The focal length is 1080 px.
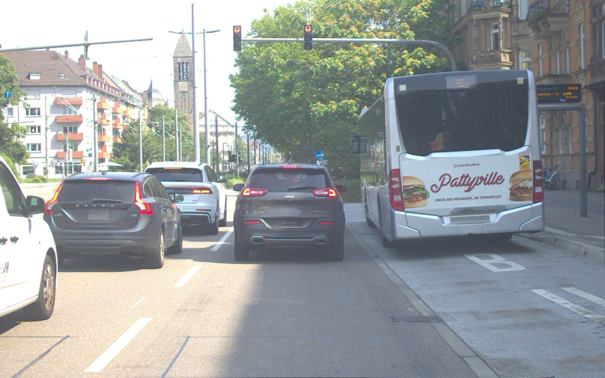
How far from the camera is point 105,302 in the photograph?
12.4m

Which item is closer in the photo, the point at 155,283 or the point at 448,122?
the point at 155,283

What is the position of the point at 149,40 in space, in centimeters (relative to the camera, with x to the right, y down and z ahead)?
(-479, -456, 3420)

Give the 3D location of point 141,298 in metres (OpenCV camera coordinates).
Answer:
(-1.89, 1.35, 12.89)

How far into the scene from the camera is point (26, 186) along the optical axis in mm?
10137

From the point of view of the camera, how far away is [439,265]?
1713cm

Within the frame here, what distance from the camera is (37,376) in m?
8.08

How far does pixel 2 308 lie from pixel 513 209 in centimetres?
1034

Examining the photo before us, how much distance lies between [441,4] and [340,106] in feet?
42.1

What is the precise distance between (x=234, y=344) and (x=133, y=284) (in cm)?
522

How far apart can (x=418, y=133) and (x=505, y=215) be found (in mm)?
1939

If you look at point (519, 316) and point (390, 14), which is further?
point (390, 14)

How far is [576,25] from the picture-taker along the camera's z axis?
49994 millimetres

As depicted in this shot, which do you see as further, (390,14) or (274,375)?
(390,14)

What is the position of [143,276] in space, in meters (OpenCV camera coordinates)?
(-2.25, 1.30, 15.49)

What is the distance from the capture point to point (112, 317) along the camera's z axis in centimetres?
1125

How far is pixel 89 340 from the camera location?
9.82 metres

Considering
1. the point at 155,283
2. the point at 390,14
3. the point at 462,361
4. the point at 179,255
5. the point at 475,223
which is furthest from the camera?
the point at 390,14

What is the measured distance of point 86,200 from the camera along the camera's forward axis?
51.9ft

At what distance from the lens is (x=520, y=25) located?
7186 cm

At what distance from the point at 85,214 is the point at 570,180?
37.7 metres

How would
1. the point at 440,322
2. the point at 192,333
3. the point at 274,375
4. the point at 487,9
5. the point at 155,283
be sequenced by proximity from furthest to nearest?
the point at 487,9, the point at 155,283, the point at 440,322, the point at 192,333, the point at 274,375

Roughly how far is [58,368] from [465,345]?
3486 millimetres
